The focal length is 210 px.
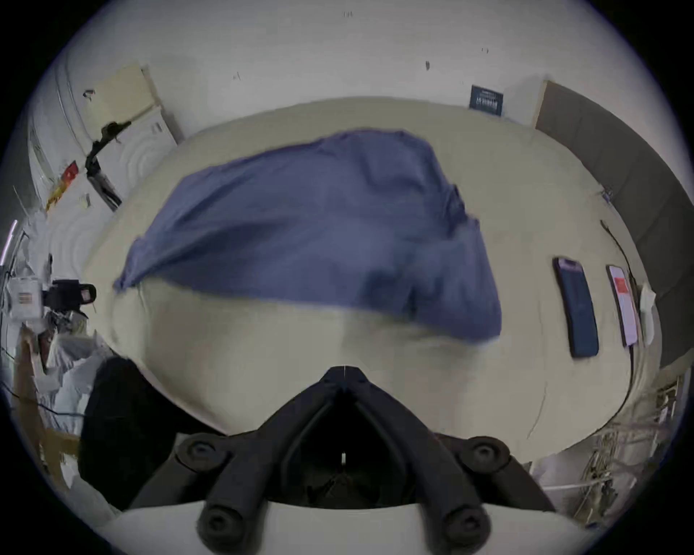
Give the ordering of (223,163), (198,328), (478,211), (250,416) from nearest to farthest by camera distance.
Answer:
1. (250,416)
2. (198,328)
3. (478,211)
4. (223,163)

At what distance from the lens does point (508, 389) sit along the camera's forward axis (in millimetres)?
142

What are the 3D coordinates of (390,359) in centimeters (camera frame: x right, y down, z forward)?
(3.9, 7.4, 17.3)

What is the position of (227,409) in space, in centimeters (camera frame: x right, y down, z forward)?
(-12.2, 13.4, 15.7)

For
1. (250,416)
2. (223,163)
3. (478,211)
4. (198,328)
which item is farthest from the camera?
(223,163)

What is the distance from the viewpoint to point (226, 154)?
0.456 metres

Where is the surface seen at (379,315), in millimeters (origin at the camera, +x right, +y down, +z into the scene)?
(31, 36, 195)

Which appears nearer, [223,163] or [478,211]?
[478,211]

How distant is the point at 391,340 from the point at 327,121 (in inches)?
23.72

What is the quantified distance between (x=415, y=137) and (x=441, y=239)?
8.49 inches

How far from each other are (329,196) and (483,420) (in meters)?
0.333

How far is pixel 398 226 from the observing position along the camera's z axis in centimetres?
23.5

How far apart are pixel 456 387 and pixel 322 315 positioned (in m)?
0.146

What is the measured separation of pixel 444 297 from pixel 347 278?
100 mm

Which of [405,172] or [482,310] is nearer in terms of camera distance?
[482,310]

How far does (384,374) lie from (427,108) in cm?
82.6

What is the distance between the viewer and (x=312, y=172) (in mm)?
326

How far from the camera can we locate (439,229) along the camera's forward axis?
0.227m

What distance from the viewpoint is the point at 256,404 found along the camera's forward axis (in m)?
0.160

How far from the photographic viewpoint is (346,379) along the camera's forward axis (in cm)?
8.9

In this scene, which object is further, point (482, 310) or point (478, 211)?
point (478, 211)

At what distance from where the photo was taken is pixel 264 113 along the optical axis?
2.403 ft

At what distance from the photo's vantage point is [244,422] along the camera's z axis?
5.97 inches
